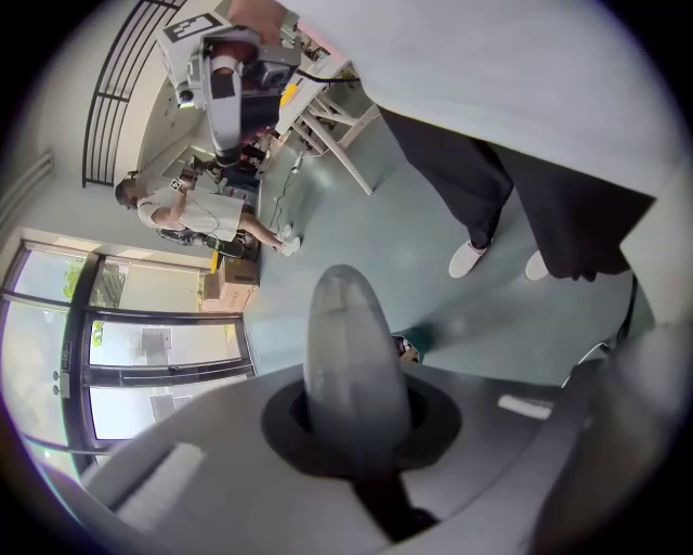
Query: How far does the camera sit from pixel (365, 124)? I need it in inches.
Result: around 40.5 in
